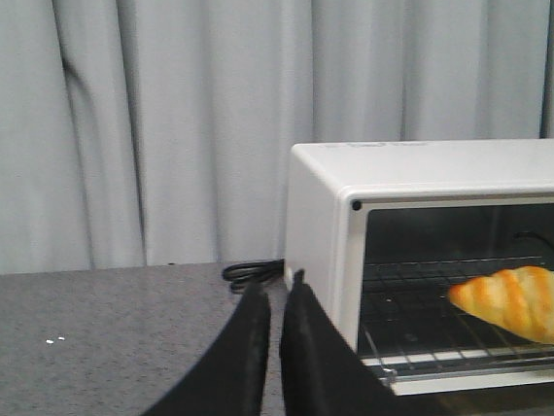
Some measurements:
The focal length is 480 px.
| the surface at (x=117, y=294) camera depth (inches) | 25 |
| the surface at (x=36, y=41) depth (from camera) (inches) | 23 |
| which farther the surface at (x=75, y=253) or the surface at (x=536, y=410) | surface at (x=75, y=253) |
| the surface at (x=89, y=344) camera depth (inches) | 21 |
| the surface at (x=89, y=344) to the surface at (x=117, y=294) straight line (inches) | 4 |
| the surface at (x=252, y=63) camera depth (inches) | 26 |
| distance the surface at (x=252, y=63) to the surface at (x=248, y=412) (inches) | 25 |
